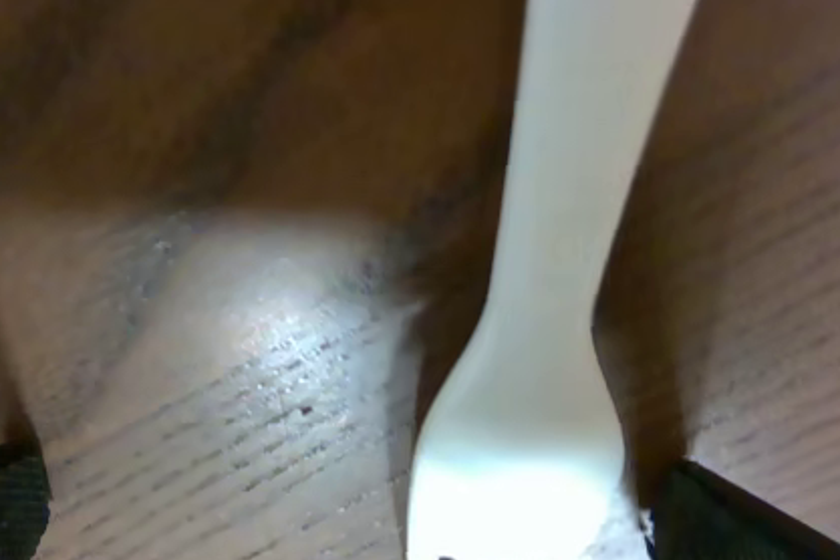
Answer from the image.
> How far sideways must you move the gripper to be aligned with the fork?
right: 23 mm
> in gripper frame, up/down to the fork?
up: 15 mm
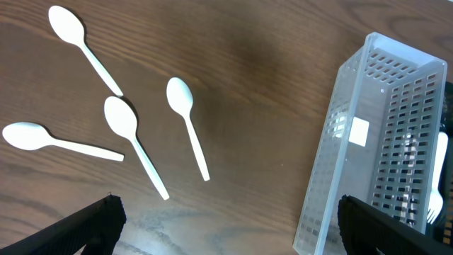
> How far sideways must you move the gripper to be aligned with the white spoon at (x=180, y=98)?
left: 74 mm
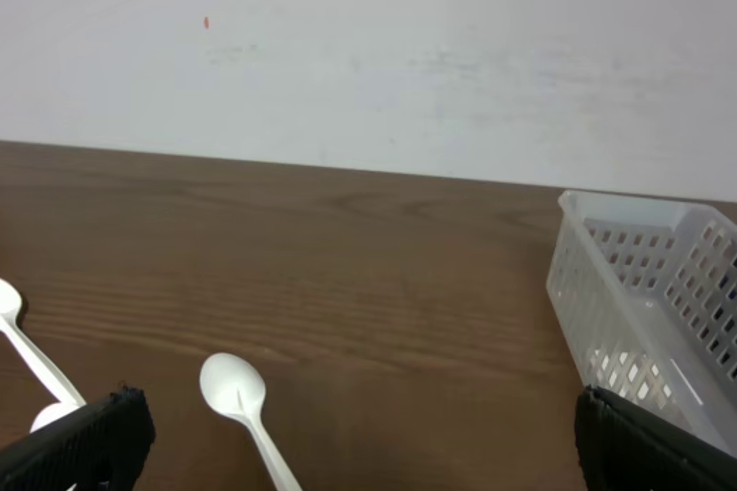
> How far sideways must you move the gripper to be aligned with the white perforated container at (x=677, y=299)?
right: 273 mm
